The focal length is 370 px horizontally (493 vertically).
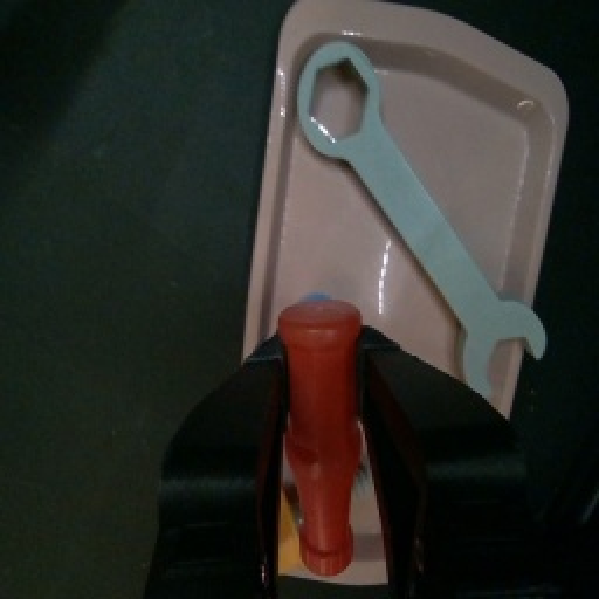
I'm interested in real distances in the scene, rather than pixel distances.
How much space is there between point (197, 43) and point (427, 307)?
12.2 cm

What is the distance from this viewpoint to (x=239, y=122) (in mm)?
144

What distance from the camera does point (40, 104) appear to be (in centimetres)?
13.5

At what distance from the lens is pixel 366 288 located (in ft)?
0.508

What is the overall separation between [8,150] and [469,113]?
179mm

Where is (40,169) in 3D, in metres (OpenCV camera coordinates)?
(-0.099, -0.036, 0.137)

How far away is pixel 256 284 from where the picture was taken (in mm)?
143

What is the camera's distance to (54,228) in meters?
0.141

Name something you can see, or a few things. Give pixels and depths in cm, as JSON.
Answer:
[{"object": "grey wrench", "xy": [431, 214], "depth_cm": 14.5}, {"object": "plate", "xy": [466, 167], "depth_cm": 15.2}]

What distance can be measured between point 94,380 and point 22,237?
0.049 metres

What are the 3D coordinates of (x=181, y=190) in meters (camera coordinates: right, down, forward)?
(-0.047, -0.032, 0.145)

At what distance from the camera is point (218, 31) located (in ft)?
0.455

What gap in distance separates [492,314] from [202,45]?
141mm

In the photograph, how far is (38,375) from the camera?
148 mm

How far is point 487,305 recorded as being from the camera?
151 millimetres
